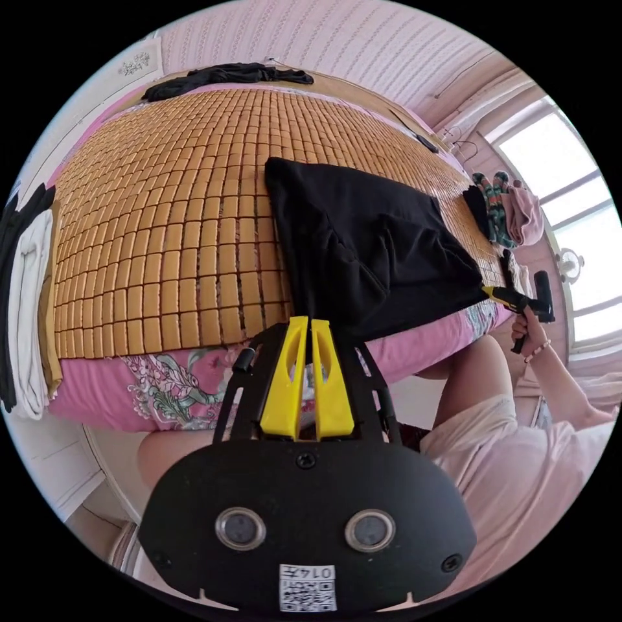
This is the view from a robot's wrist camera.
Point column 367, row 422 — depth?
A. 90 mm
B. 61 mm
B.
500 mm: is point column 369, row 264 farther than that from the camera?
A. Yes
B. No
B.
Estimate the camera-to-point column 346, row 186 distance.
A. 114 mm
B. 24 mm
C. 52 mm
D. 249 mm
D.
